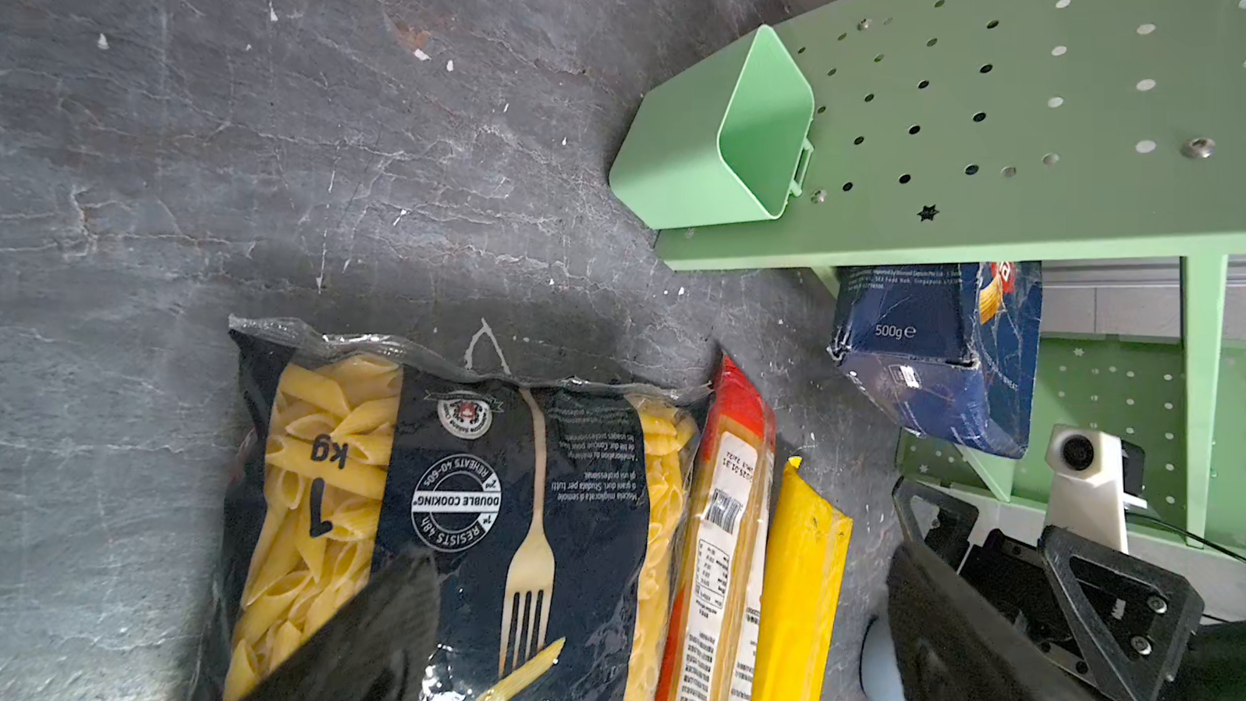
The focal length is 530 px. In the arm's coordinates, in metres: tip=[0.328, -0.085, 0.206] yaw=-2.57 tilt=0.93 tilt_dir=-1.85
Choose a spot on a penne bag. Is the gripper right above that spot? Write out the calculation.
Penne bag: pixel (394, 452)
Spot straight below the gripper: (398, 464)
Offset right in the image ~ -0.001 m
Offset up in the image ~ 0.004 m
Image right, in the arm's axes = (cos(yaw), sin(yaw)) = (cos(-2.57), sin(-2.57)) = (-0.841, -0.541)
Image up, in the arm's axes = (-sin(yaw), cos(yaw)) = (0.541, -0.841)
Move = offset right * image right + offset up * image up = -0.001 * (-0.841, -0.541) + 0.004 * (0.541, -0.841) = (0.003, -0.003) m
Target = tip + move = (0.328, -0.085) + (0.003, -0.003) = (0.331, -0.088) m
Length of the move = sqrt(0.003**2 + (-0.003)**2) = 0.004 m
Lined up (within 0.02 m)? 0.004 < 0.02, so yes
